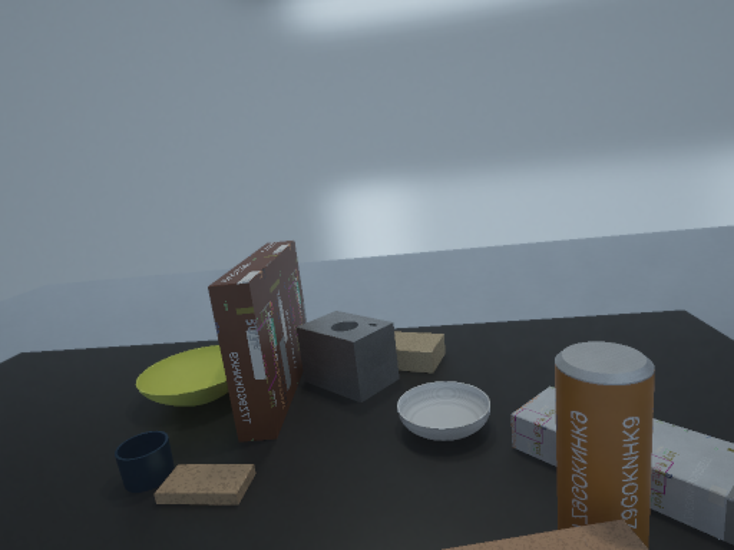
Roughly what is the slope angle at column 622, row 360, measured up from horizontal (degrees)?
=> 0
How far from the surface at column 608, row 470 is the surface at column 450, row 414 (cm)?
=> 21.5
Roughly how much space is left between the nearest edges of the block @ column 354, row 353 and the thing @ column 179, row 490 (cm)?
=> 14.4
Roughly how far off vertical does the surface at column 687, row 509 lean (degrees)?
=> 0
